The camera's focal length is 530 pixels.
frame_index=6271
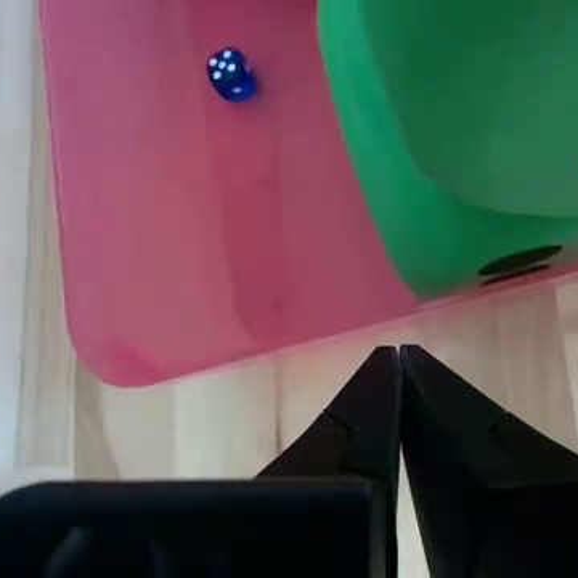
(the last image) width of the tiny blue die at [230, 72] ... 1.5 cm
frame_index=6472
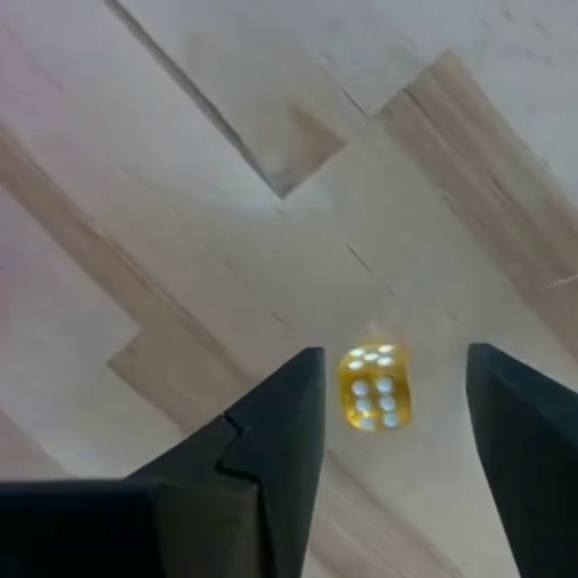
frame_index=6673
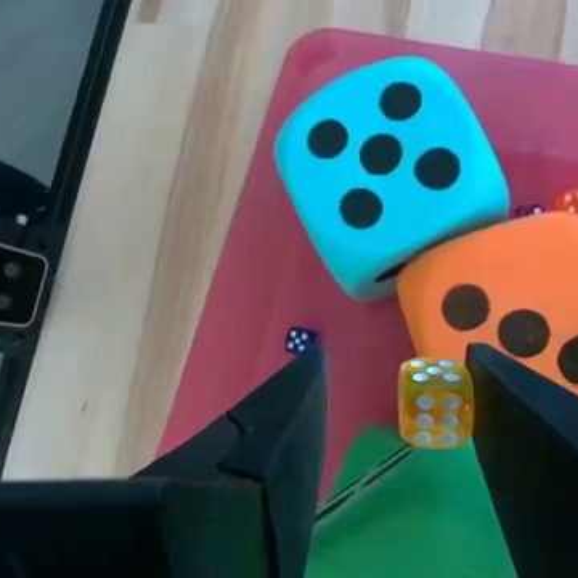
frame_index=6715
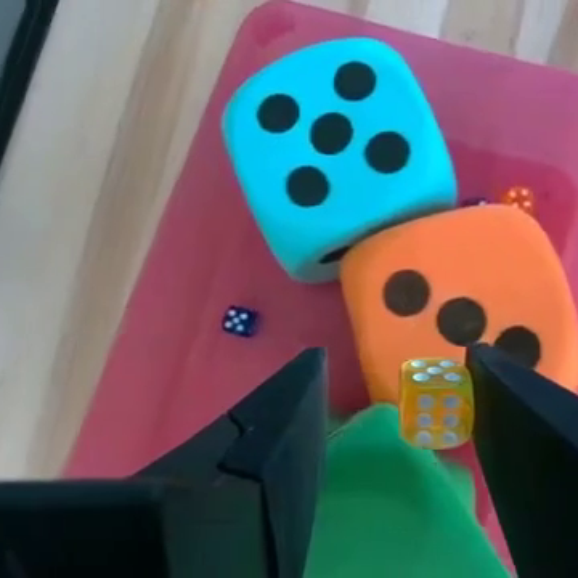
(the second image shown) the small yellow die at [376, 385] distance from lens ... 10.9 cm
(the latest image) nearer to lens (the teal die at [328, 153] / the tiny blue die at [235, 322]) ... the teal die
